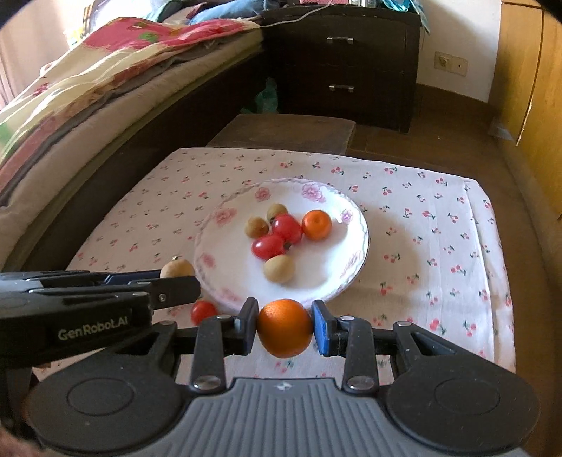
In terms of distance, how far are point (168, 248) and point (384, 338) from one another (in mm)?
298

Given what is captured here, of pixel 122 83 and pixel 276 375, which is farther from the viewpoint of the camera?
pixel 122 83

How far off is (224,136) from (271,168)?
0.593 ft

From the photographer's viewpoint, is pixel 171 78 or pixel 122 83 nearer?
pixel 122 83

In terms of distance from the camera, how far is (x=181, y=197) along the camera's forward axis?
15.10 inches

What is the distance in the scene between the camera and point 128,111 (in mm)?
387

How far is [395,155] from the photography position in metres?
0.82

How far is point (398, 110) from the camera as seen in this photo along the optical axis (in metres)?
0.83

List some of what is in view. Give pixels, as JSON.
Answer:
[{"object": "cherry tomato", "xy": [204, 311]}]

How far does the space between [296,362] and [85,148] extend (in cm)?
45.1

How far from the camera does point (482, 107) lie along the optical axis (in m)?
0.89

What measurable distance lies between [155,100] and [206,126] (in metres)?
0.20

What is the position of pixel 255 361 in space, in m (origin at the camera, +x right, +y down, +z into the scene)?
(-0.026, 0.106, 0.220)

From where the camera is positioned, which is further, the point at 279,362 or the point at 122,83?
the point at 122,83

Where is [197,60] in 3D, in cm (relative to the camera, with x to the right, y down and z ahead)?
(-22.0, -46.6, 51.8)

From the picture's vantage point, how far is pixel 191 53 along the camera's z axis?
1.674 ft

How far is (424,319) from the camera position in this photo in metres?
0.22

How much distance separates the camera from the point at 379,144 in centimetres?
85.9
